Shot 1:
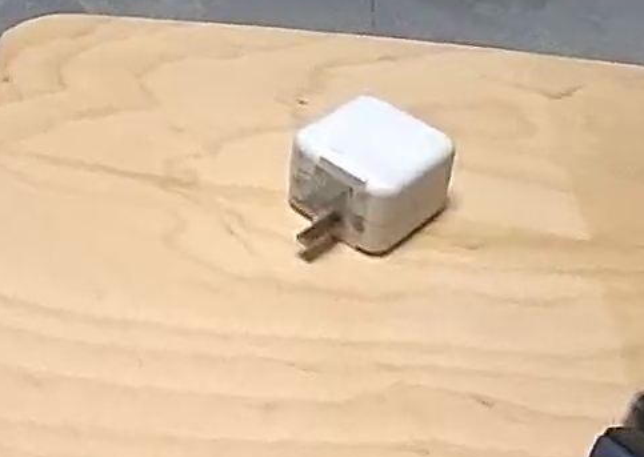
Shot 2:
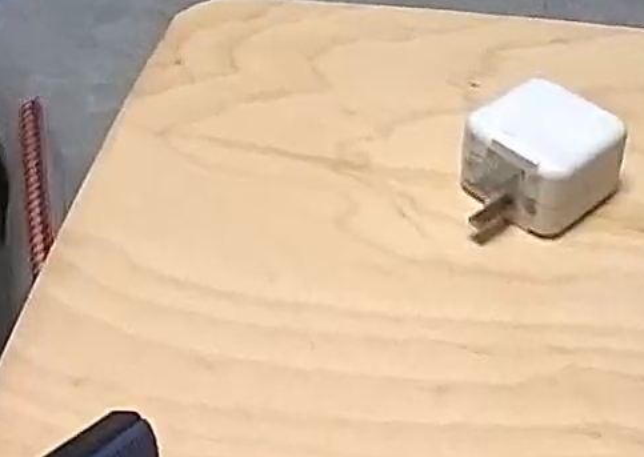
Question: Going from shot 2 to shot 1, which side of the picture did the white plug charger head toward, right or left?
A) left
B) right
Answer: A

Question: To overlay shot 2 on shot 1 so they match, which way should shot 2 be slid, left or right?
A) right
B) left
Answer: B

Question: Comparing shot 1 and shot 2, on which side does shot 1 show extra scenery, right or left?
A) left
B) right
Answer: B

